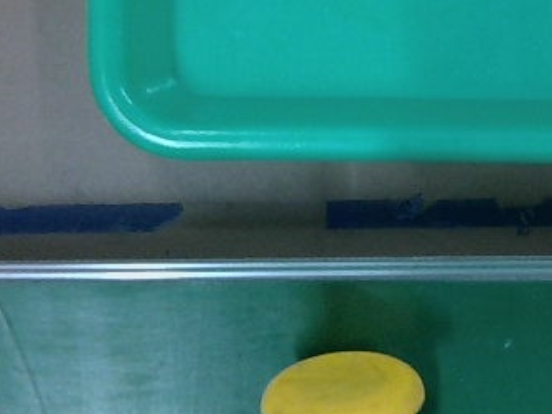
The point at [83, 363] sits 0.21 m from the camera.
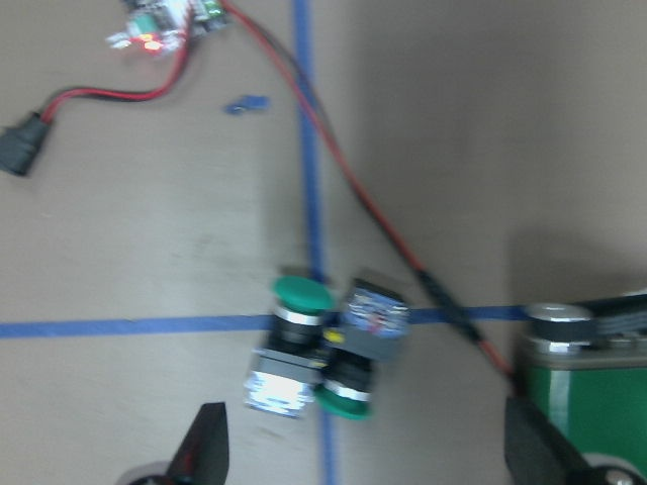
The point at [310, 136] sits 0.28 m from the camera.
